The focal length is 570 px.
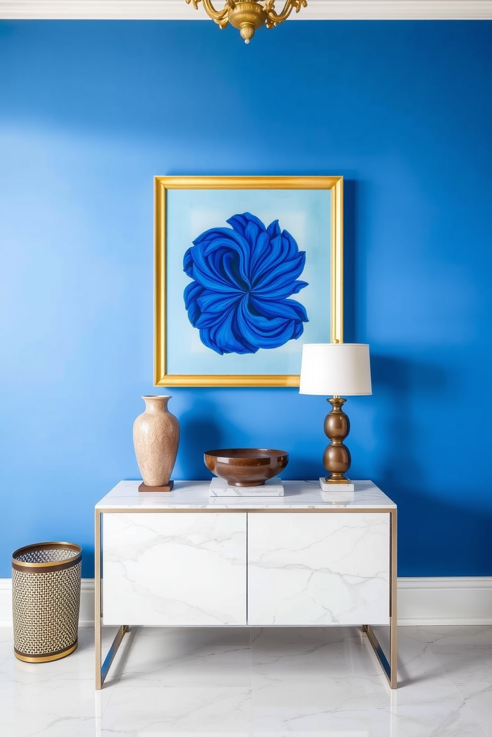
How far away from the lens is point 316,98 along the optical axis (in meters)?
2.58

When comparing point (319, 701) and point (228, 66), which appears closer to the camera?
point (319, 701)

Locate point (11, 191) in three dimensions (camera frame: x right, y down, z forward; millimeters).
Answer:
(-1068, -808, 2582)

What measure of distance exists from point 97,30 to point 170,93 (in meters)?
0.44

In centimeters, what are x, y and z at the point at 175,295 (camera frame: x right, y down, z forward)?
(-32, -33, 257)

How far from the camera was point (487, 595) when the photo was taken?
2609 millimetres

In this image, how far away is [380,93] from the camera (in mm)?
2584

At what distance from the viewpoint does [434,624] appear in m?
2.60

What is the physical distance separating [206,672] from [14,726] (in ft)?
2.27

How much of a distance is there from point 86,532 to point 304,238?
1683 millimetres

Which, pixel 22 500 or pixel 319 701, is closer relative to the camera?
pixel 319 701

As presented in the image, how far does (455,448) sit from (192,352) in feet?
4.25

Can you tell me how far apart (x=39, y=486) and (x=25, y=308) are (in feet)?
2.70

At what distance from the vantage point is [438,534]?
104 inches

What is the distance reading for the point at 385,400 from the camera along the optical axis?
2.61 metres

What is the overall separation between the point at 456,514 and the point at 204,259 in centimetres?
166

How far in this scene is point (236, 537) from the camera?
210 cm

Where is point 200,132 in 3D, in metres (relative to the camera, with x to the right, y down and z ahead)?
(-0.21, -1.07, 2.58)

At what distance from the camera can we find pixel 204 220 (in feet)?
8.43

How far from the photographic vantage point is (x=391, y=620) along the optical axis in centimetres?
211

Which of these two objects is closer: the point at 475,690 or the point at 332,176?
the point at 475,690
